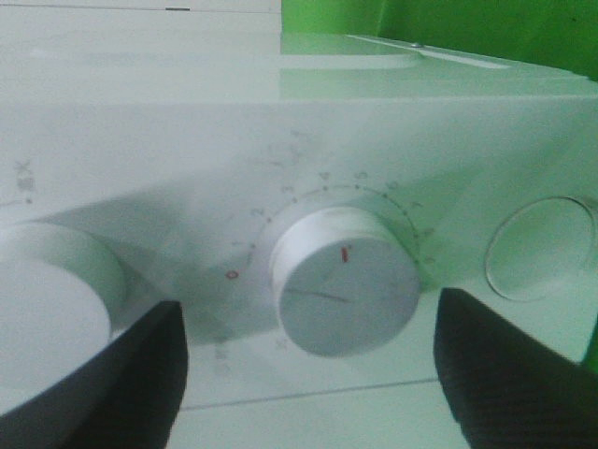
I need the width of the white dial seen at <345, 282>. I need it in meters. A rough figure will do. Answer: roughly 0.04 meters
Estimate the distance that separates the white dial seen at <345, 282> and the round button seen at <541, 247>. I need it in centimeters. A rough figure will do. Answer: ~6 centimeters
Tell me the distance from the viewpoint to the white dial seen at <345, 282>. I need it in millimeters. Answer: Somewhere near 110 millimeters.
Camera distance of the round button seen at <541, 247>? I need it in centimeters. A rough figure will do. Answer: Approximately 13 centimeters.
